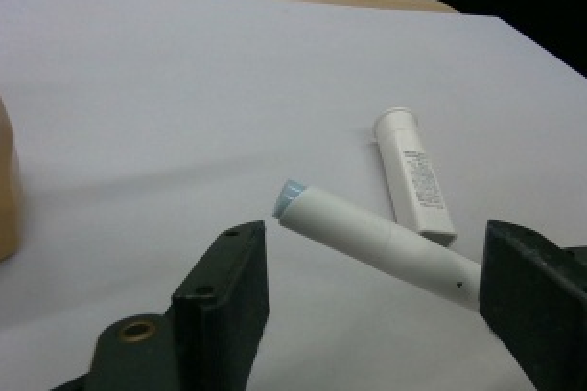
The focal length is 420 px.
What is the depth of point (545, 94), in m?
0.406
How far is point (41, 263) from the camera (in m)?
0.143
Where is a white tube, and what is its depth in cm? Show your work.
Position in the image: (315, 213)
Endpoints: (281, 198), (478, 287)
Span in pixels = sqrt((478 - 281)^2 + (287 - 198)^2) = 216 px
Real span: about 5.1 cm
Depth = focal length * real span / span in pixels = 420 * 5.1 / 216 = 9.9 cm
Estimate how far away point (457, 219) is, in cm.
22.9
